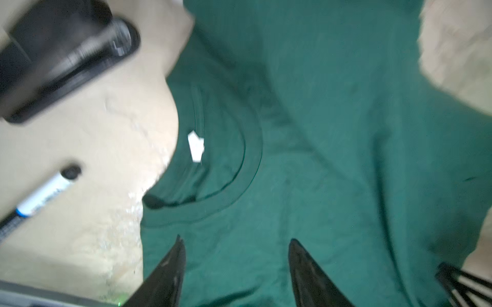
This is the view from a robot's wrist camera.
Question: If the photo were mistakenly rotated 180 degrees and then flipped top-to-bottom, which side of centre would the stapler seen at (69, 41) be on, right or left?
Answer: right

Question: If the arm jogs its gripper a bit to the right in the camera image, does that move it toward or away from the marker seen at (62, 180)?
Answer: away from

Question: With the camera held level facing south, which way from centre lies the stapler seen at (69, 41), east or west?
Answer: east

